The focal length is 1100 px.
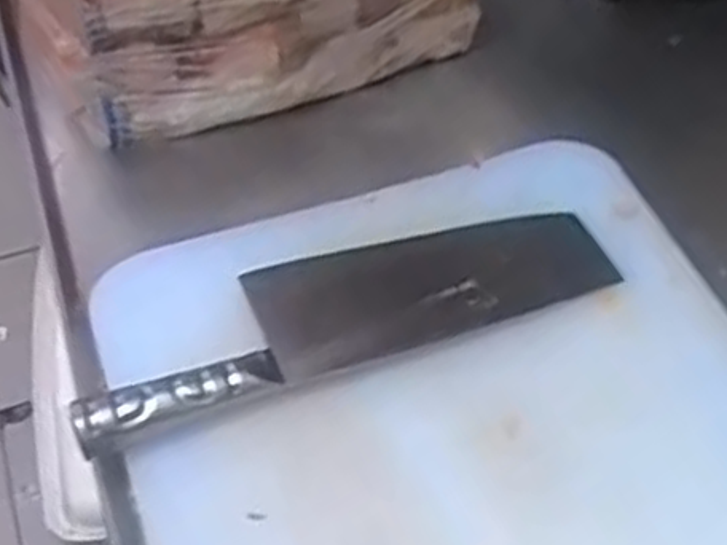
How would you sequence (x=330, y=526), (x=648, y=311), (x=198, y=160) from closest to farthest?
1. (x=330, y=526)
2. (x=648, y=311)
3. (x=198, y=160)

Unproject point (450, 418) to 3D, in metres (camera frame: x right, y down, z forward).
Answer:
(0.045, 0.077, 0.594)

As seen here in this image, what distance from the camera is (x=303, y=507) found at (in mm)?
576

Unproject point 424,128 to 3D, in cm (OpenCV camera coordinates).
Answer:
(4.5, -10.7, 82.2)

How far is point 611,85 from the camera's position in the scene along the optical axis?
2.771ft

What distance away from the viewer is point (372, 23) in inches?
29.72

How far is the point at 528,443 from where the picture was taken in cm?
58.7

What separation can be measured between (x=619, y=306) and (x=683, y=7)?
334 millimetres

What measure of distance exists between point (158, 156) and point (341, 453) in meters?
0.301

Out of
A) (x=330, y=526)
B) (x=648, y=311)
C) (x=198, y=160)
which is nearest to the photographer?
(x=330, y=526)

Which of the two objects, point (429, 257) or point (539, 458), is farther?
point (429, 257)

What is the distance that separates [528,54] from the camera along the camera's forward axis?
85.4 centimetres

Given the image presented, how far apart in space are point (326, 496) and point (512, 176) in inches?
9.63

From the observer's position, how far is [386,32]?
768 mm

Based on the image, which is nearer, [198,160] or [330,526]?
[330,526]

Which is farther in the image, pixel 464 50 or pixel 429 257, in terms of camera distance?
pixel 464 50

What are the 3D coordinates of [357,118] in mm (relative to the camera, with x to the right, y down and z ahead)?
(-4, -114, 814)

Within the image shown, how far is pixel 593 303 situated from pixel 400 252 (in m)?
0.114

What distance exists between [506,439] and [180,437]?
0.171m

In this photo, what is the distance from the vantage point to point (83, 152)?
76.0cm

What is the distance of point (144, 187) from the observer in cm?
79.9

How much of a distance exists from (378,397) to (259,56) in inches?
10.18

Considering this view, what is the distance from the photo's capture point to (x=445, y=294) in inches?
25.31
